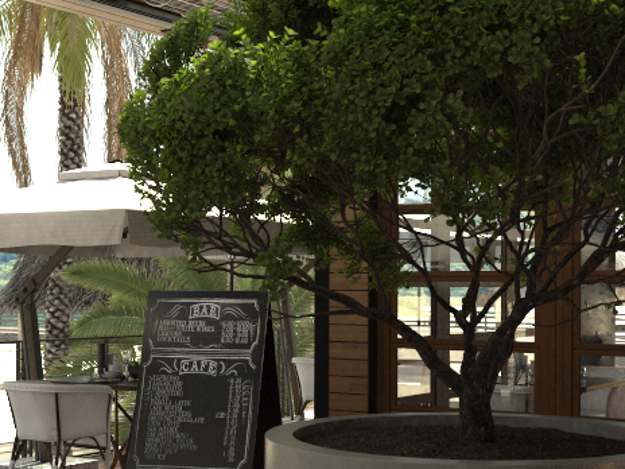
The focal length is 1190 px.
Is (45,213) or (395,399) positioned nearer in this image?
(45,213)

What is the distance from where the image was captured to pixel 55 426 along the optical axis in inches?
304

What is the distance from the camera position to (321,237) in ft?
18.0

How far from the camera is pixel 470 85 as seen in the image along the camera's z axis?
130 inches

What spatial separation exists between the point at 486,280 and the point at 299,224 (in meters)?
2.48

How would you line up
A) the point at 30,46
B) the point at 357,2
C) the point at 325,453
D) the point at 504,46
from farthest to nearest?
the point at 30,46, the point at 325,453, the point at 357,2, the point at 504,46

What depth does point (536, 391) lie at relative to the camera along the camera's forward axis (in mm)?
7467

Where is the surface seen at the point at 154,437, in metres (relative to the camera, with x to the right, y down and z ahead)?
(-0.91, 1.17, 6.87)

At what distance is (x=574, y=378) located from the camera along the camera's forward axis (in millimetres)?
7330

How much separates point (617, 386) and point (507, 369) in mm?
733

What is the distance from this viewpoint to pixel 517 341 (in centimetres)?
755

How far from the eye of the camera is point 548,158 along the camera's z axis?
5.14 meters

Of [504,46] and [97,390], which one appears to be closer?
[504,46]

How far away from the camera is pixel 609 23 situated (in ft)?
11.4

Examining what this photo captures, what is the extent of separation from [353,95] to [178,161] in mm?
662

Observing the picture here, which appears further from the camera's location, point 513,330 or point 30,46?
point 30,46

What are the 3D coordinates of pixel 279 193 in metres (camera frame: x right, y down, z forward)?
(-0.15, -0.19, 5.49)

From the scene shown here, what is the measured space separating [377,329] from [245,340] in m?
1.49

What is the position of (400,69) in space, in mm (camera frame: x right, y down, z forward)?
(239, -445, 3256)

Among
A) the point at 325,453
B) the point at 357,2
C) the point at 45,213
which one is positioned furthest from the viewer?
the point at 45,213

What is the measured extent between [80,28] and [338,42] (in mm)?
10365

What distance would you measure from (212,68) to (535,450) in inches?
71.4

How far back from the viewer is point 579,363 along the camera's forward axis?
7.32m
